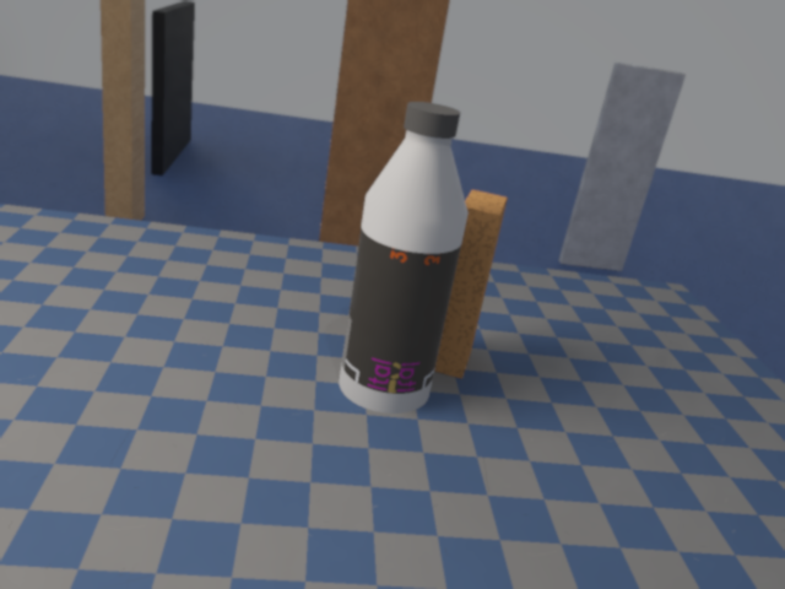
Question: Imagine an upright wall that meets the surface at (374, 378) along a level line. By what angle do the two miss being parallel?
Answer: roughly 0 degrees

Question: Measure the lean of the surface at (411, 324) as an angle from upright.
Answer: roughly 0 degrees

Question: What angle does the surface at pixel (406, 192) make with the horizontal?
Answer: roughly 64 degrees

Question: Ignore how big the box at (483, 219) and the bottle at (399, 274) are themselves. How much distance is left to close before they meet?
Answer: roughly 0.011 m

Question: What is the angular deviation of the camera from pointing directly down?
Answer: roughly 65 degrees

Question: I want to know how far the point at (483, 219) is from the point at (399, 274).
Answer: roughly 0.078 m

